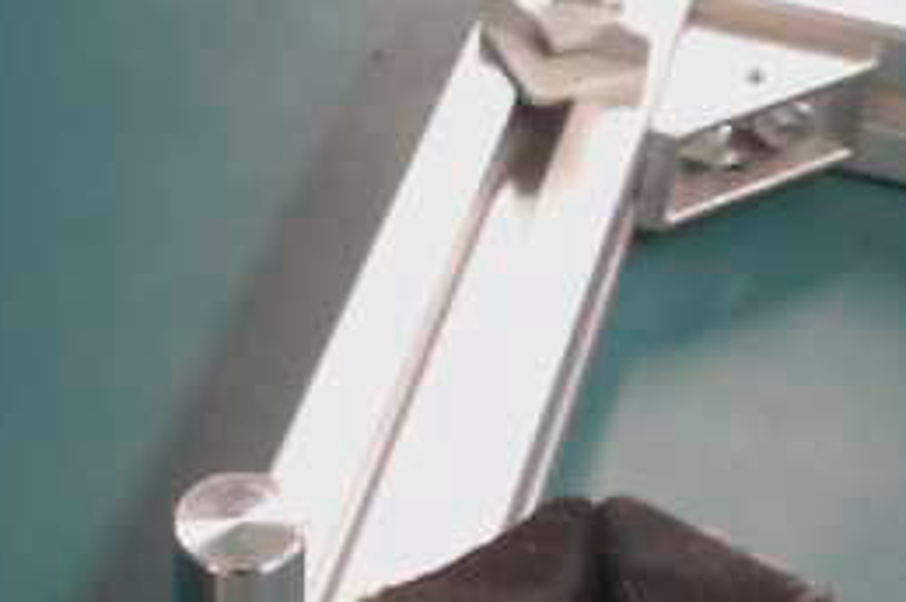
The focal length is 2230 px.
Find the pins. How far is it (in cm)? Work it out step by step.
Position in the image: (232, 575)
Edge pixels: (173, 588), (302, 588)
Span in pixels = 302 - 173 = 129 px
Real span ≈ 1.1 cm
Distance = focal length * real span / span in pixels = 2230 * 1.1 / 129 = 19.0 cm
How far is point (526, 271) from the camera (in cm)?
31.2
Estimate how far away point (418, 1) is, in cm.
39.0
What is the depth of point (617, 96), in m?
0.333
